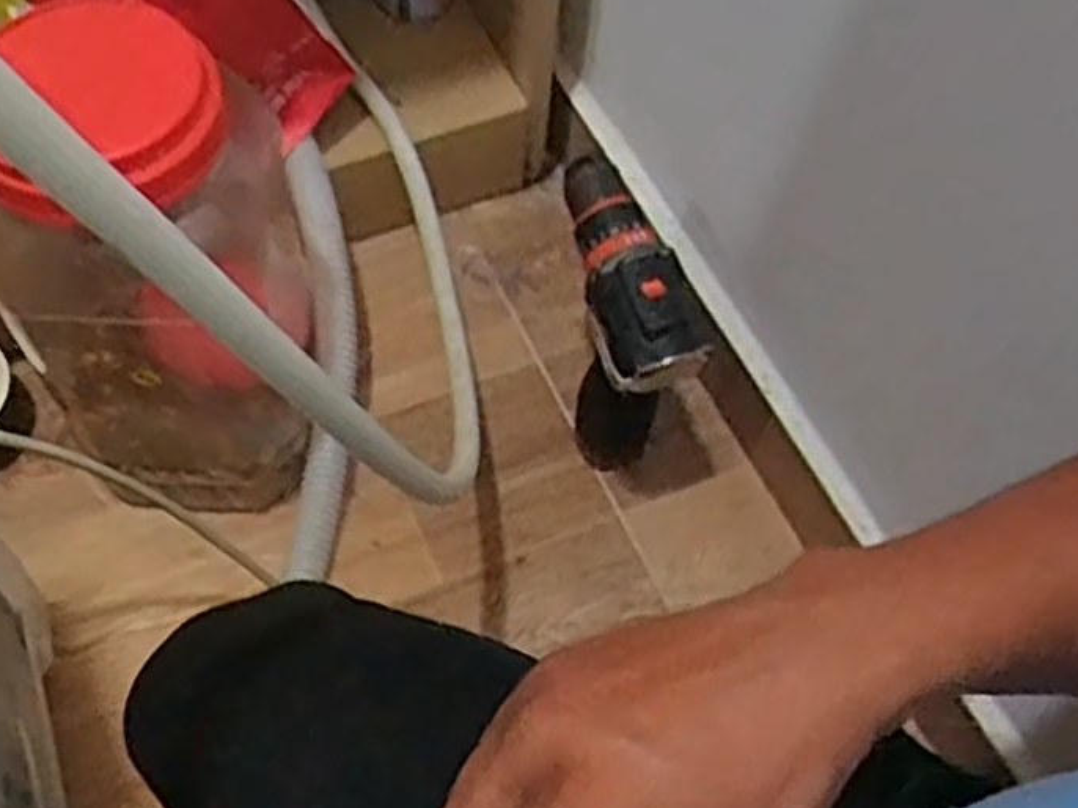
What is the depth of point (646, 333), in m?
0.774
